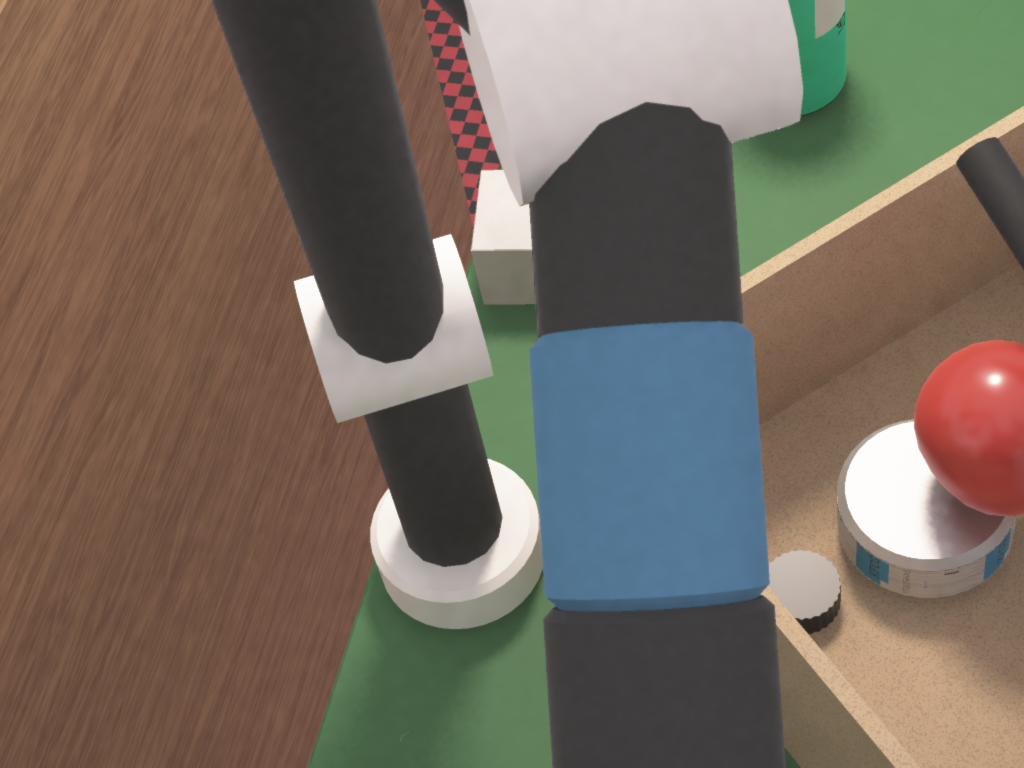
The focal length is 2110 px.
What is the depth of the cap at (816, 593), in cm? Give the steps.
Real span ≈ 3.9 cm
Endpoints: (783, 554), (835, 616)
Span in the image = √((835 − 783)² + (616 − 554)²) = 81 px
Depth = focal length × real span / span in the image = 2110 × 3.9 / 81 = 101.6 cm
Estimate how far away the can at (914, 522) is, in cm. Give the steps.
Real span ≈ 8.6 cm
Endpoints: (847, 458), (979, 583)
Span in the image = √((979 − 847)² + (583 − 458)²) = 182 px
Depth = focal length × real span / span in the image = 2110 × 8.6 / 182 = 99.7 cm
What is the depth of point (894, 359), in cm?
108.9
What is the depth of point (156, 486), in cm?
139.5
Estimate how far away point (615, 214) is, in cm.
48.0
